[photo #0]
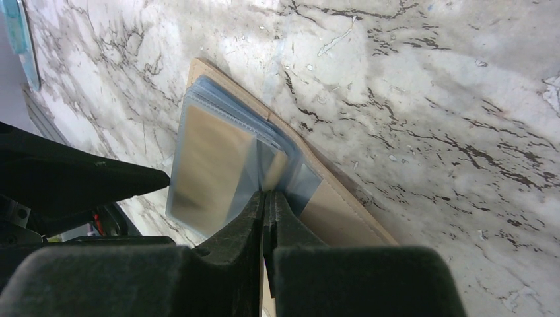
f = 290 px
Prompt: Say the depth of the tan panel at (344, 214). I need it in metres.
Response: Estimated at 0.123 m.

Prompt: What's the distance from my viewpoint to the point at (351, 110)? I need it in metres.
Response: The point at (351, 110) sits about 0.112 m away.

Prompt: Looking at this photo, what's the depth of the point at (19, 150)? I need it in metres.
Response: About 0.129 m.

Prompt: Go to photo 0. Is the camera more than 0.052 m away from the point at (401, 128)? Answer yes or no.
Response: Yes.

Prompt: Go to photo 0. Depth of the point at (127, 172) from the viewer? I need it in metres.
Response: The camera is 0.156 m from the point at (127, 172).

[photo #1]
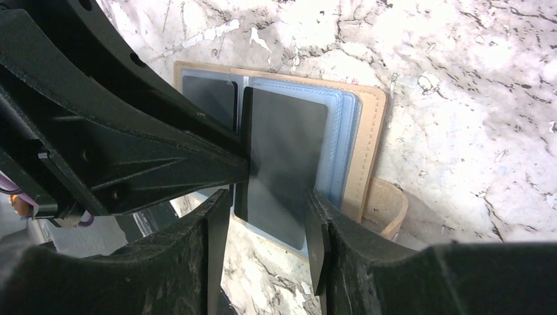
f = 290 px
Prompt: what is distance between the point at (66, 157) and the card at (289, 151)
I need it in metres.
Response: About 0.104 m.

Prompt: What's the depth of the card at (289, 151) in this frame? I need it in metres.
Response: 0.156 m or so.

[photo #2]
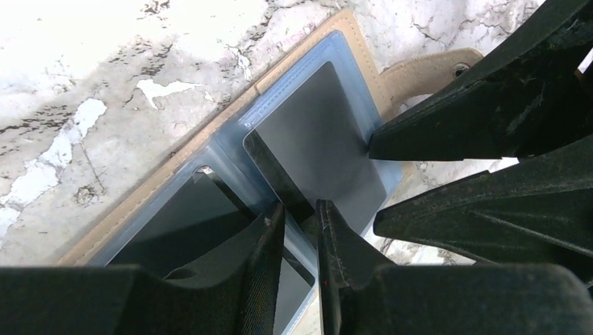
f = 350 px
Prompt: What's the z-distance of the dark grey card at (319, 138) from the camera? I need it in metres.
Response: 0.160 m, roughly.

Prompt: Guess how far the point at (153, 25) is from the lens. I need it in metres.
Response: The depth is 0.111 m.

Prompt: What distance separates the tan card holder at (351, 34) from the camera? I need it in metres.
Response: The camera is 0.160 m from the tan card holder at (351, 34).

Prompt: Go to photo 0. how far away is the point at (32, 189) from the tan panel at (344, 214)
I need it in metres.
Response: ~0.157 m

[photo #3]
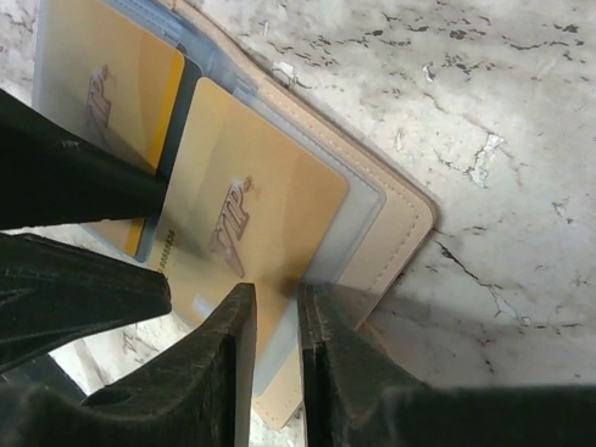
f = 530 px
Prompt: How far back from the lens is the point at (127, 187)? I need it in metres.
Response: The depth is 0.169 m.

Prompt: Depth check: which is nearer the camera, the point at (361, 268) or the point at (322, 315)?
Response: Closer: the point at (322, 315)

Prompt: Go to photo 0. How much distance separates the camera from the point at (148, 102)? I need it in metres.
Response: 0.219 m, roughly.

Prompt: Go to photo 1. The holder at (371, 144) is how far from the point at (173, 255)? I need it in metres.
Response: I'd say 0.096 m.

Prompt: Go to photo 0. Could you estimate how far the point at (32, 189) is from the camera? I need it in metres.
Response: I'd say 0.146 m.

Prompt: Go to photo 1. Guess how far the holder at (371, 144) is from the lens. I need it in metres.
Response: About 0.130 m from the camera.

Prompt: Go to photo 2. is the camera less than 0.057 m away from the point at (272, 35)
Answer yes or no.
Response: No.

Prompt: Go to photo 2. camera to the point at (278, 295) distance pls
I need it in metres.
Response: That's 0.162 m.

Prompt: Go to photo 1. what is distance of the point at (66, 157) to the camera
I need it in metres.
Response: The point at (66, 157) sits about 0.124 m away.

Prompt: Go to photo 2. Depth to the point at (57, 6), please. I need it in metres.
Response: It's 0.097 m away.

